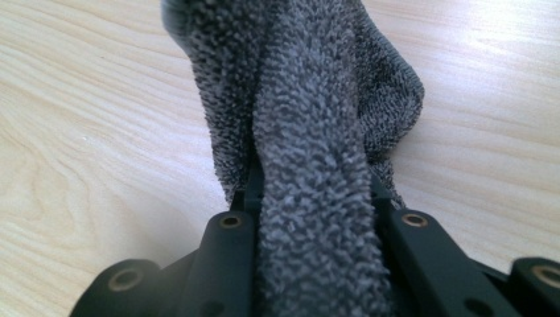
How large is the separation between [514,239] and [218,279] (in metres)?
0.127

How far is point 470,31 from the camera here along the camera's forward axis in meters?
0.174

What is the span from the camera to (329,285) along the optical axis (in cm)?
6.1

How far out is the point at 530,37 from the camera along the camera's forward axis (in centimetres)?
16.6

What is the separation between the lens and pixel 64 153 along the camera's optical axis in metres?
0.165

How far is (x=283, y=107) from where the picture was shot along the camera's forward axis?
0.081 meters

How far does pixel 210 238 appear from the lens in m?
0.068

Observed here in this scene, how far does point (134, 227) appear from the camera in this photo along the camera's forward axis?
0.457ft

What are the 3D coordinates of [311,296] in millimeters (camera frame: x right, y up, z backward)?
(7, -29, -60)

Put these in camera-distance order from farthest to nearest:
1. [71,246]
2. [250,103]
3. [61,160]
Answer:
[61,160] → [71,246] → [250,103]

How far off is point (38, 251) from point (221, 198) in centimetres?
9.2

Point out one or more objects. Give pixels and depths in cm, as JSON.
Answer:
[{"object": "grey cloth", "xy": [311, 152], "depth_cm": 7.4}]

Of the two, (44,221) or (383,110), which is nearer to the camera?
(383,110)

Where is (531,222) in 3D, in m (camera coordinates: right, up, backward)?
(0.107, -0.027, -0.121)

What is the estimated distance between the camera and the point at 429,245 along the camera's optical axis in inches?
2.48

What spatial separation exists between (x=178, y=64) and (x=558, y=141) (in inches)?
8.35

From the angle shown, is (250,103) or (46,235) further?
(46,235)

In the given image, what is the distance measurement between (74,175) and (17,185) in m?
0.032
